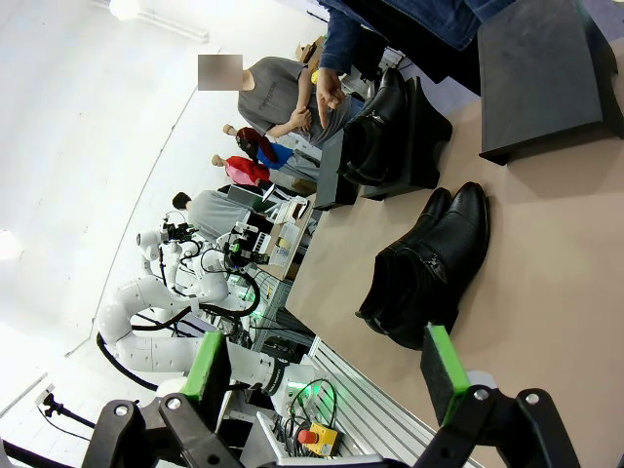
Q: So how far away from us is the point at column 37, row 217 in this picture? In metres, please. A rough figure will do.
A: 3.2 m.
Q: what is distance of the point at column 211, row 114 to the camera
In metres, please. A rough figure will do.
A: 3.7 m.
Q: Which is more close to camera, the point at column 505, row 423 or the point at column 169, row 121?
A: The point at column 505, row 423.
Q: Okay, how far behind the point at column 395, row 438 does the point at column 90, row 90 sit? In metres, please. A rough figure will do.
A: 2.5 m.
